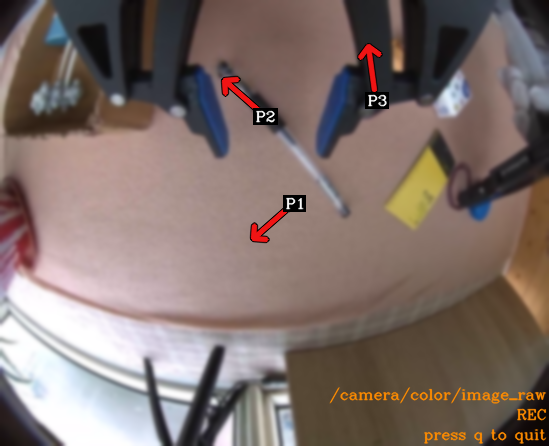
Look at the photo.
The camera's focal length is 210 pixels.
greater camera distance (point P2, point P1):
Point P1.
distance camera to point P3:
4.3 cm.
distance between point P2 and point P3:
11.5 cm.
